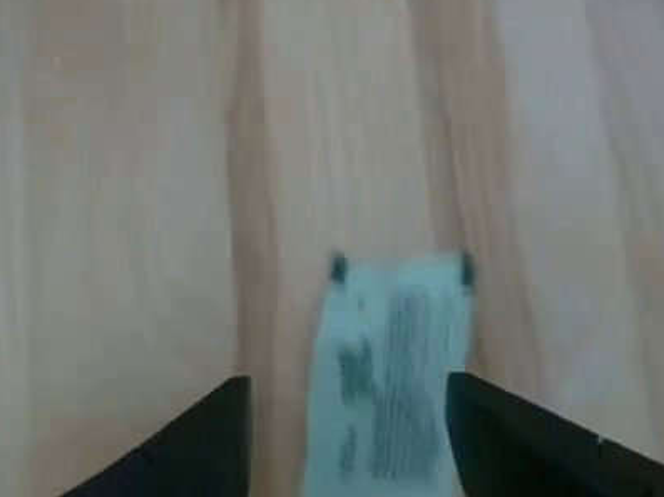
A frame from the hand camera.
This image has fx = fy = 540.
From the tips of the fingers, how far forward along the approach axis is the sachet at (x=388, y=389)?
0.007 metres

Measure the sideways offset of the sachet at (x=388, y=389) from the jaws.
0.010 metres right

